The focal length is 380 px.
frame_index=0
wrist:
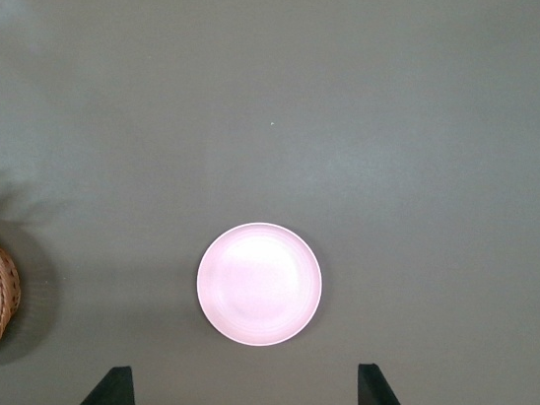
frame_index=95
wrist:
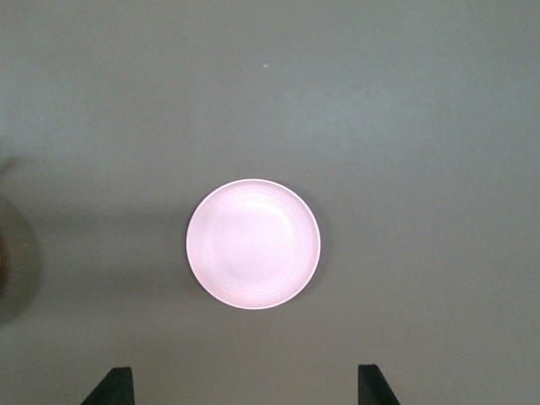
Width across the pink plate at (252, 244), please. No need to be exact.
Something like 20 centimetres.
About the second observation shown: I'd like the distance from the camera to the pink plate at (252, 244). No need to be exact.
The camera is 58 centimetres from the pink plate at (252, 244).
